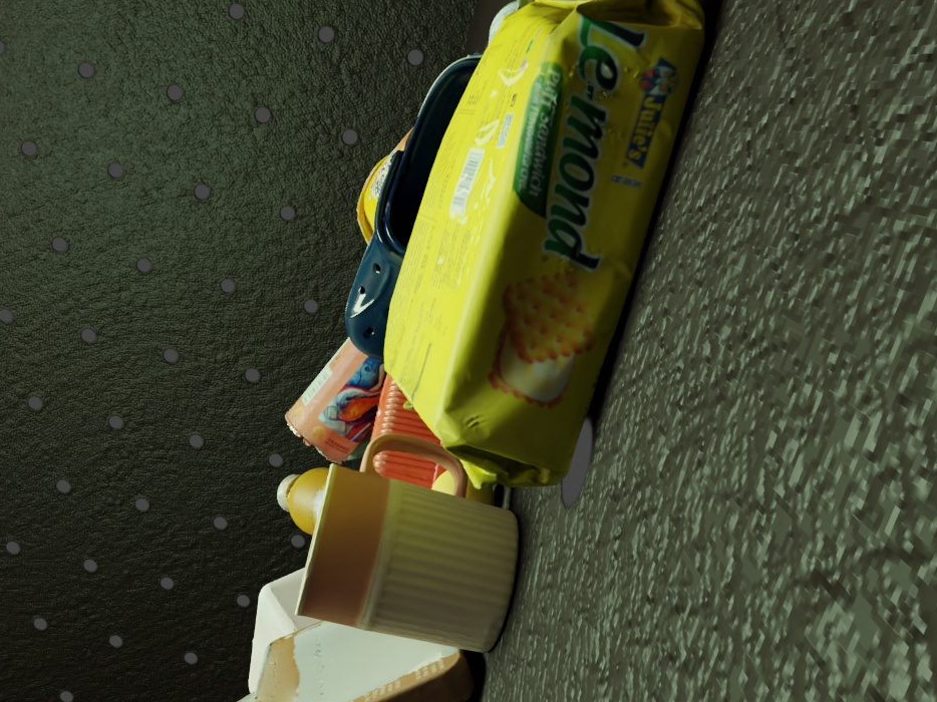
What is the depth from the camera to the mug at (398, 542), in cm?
51.3
